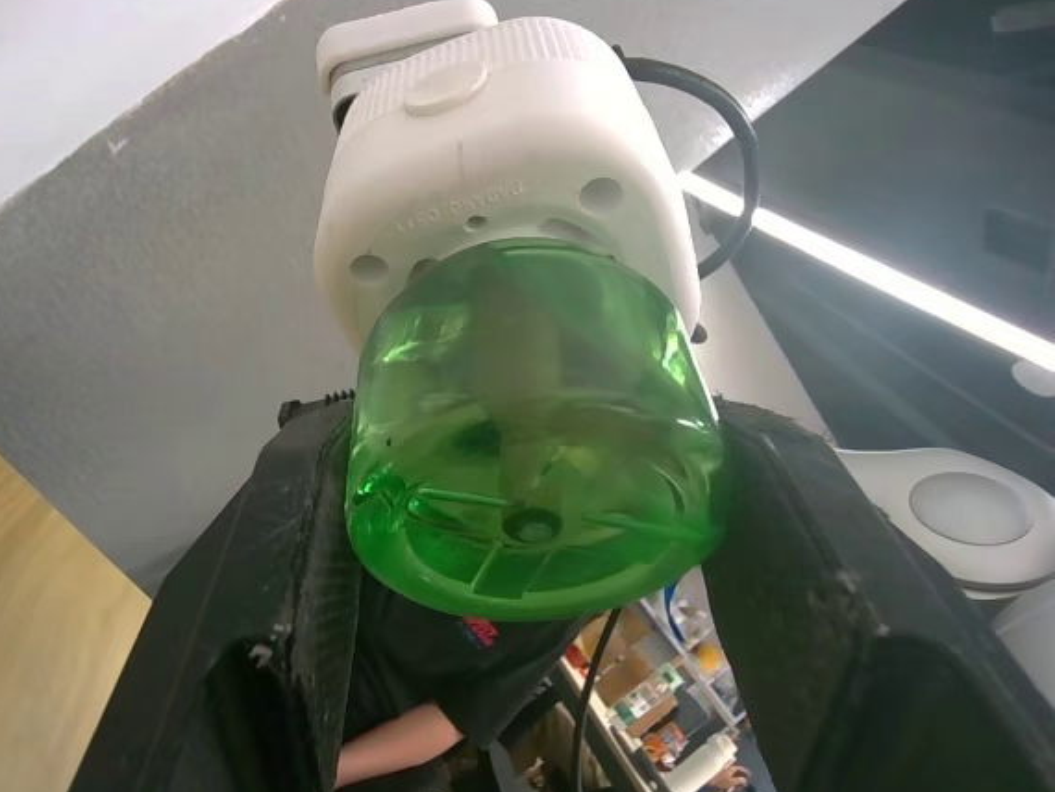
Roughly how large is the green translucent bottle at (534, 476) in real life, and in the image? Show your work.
True size ≈ 4.4 cm
Edge pixels: (531, 618), (541, 238)
Apparent size = √((541 - 531)² + (618 - 238)²) = 380 px
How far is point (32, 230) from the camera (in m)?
0.604
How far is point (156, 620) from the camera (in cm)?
6.2
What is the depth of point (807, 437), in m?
0.077
